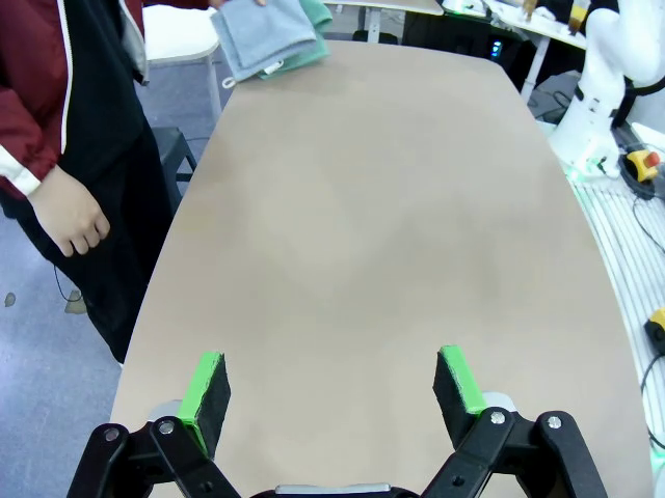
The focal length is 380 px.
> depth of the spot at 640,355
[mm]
502 mm
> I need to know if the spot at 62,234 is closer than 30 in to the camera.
Yes
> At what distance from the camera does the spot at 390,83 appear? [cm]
69.0 cm
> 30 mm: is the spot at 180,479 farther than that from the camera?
Yes
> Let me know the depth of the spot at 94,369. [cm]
117.8 cm
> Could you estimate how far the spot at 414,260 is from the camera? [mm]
434 mm
